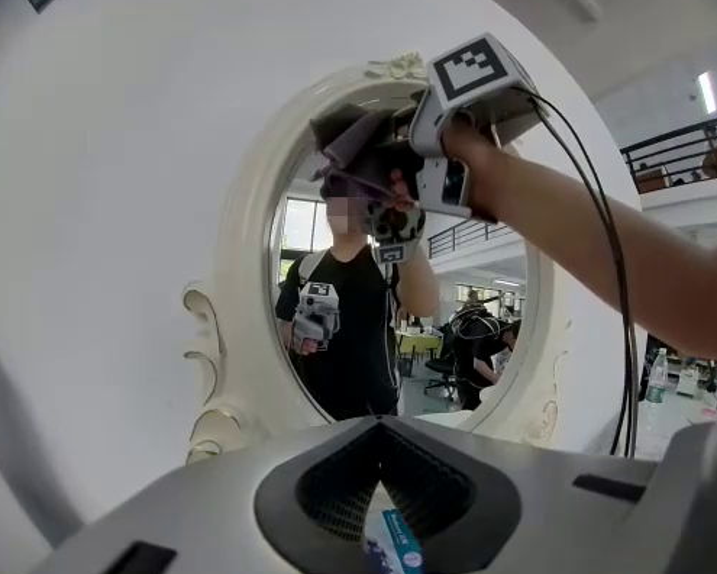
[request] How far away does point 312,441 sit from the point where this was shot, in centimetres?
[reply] About 7.6 centimetres.
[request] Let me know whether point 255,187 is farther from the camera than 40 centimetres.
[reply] no
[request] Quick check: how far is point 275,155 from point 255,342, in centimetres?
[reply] Roughly 19.9 centimetres in a straight line.
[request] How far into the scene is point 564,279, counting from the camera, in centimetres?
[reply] 31.5 centimetres or so.
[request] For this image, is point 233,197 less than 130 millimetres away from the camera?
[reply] no
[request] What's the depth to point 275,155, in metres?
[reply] I'd say 0.221 metres.
